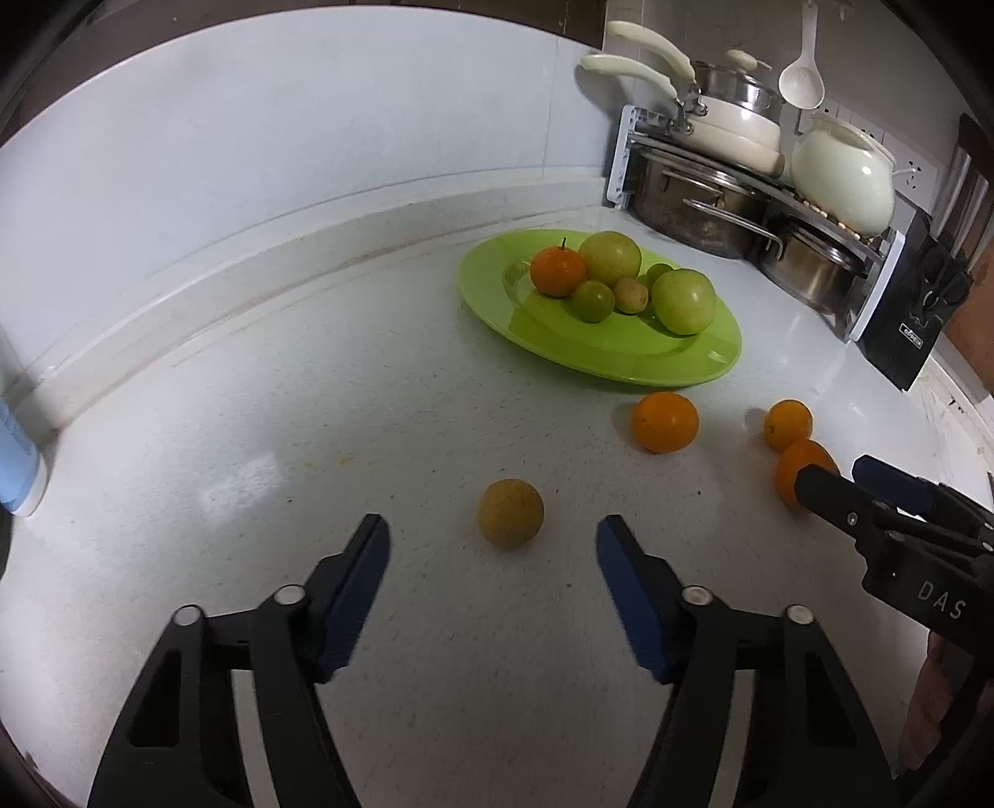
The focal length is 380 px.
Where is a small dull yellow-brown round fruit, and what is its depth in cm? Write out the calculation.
Position in the image: (510, 513)
Endpoints: (510, 478), (510, 550)
Size in the image = 550 - 478 = 72 px
Actual size ≈ 2.8 cm
Distance = focal length · actual size / size in the image = 380 · 2.8 / 72 = 14.8 cm
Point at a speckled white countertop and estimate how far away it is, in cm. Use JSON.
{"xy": [311, 404], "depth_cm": 19.3}
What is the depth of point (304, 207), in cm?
25.2
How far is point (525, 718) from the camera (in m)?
0.103
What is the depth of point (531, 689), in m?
0.111
